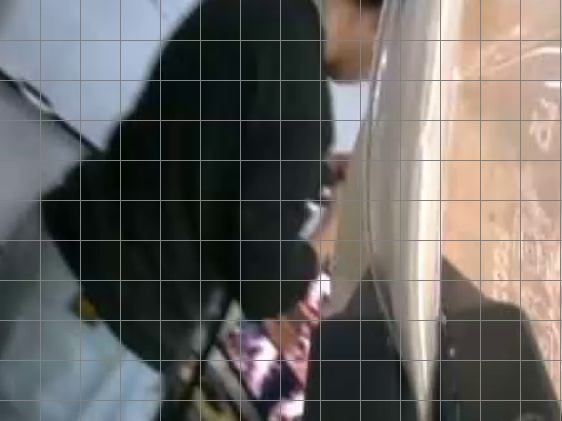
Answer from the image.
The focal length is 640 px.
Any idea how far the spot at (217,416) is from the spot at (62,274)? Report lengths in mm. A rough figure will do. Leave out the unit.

737

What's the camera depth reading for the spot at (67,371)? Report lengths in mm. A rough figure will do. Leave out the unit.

1134

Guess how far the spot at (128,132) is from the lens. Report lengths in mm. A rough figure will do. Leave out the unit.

1198

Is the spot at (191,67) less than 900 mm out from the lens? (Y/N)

N

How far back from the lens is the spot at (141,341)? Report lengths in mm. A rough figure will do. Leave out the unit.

1162

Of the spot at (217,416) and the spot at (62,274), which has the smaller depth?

spot at (62,274)

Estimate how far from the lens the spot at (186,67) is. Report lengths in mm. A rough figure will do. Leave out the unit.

1156

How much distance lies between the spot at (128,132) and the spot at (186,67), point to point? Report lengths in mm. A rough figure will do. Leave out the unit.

143

